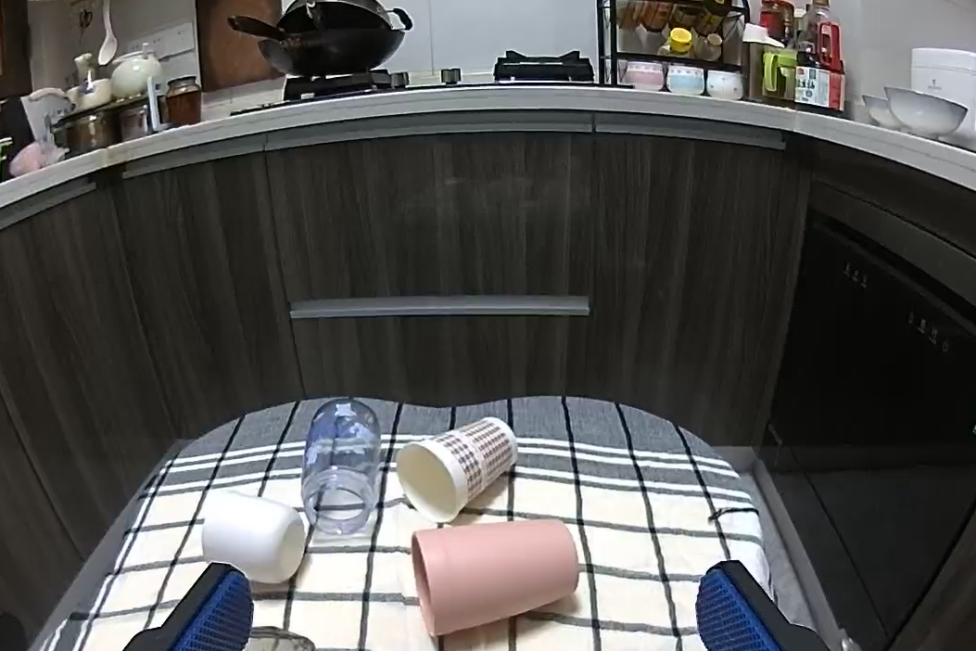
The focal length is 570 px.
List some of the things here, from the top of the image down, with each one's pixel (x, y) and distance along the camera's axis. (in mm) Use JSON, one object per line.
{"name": "black wok", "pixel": [324, 52], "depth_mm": 996}
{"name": "white bowl", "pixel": [722, 84], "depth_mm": 1024}
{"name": "patterned paper cup", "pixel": [439, 475], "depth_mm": 459}
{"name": "white cup", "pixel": [264, 540], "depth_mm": 390}
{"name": "pink cup", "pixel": [474, 575], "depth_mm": 353}

